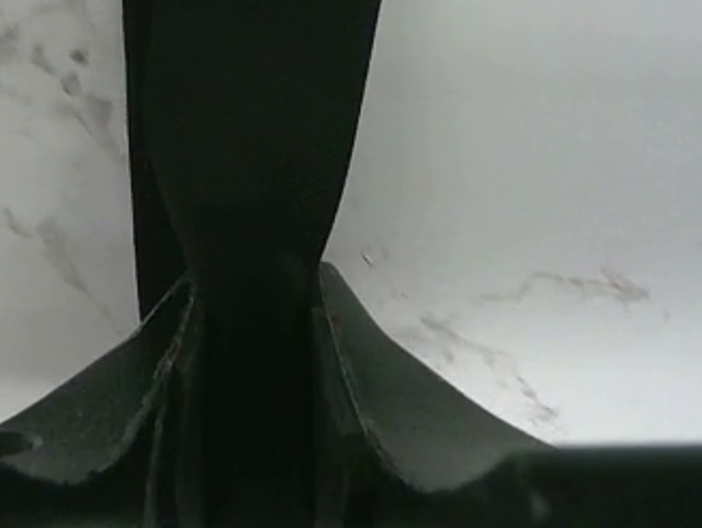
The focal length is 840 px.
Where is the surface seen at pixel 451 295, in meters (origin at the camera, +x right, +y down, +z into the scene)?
(0.018, 0.005, 0.160)

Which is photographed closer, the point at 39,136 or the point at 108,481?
the point at 108,481

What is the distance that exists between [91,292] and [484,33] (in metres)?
0.087

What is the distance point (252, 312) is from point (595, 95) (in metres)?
0.069

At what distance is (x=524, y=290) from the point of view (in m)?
0.160

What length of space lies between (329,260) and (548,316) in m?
0.042

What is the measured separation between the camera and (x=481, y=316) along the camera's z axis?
0.535 ft

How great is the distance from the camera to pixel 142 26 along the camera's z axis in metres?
0.129

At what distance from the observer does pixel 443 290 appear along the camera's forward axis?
160mm

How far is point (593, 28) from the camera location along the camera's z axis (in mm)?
133

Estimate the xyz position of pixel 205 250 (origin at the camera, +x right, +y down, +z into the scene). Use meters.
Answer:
(-0.026, -0.003, 0.146)

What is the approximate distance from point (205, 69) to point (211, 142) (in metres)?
0.013

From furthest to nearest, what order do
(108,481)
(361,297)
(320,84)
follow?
(361,297), (320,84), (108,481)

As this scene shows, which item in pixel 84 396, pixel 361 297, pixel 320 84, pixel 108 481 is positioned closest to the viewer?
pixel 108 481

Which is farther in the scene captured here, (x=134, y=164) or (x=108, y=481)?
(x=134, y=164)

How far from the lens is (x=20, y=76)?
135mm

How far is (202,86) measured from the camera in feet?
0.434

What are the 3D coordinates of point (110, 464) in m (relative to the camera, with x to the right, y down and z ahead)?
(-0.019, 0.016, 0.066)

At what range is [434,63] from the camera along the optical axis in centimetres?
13.6

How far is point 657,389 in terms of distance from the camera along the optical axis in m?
0.173

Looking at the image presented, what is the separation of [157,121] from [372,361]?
0.061 metres

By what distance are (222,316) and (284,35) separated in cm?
5.2
